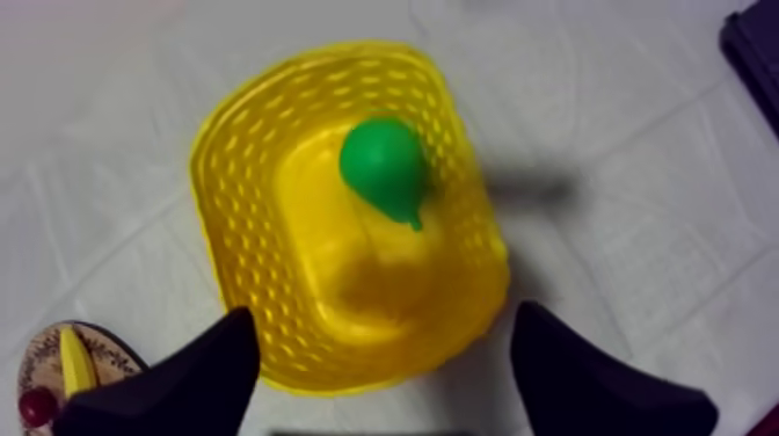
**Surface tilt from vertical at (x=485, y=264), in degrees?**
14

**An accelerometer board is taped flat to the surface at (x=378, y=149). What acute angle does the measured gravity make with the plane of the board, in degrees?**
87

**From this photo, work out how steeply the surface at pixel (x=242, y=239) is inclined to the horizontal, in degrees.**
78

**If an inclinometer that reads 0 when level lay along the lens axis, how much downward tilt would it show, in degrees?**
80

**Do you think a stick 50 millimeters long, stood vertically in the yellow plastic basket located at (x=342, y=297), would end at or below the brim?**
Yes

